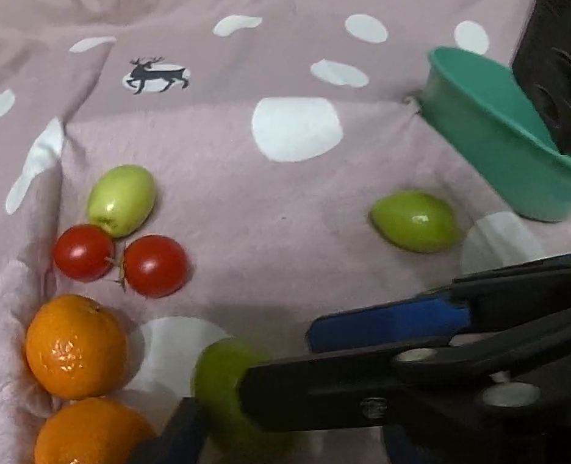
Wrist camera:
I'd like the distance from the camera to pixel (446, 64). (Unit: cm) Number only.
33.1
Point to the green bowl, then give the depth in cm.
(488, 128), 23.7 centimeters
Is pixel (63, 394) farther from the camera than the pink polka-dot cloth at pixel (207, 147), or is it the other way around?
pink polka-dot cloth at pixel (207, 147)
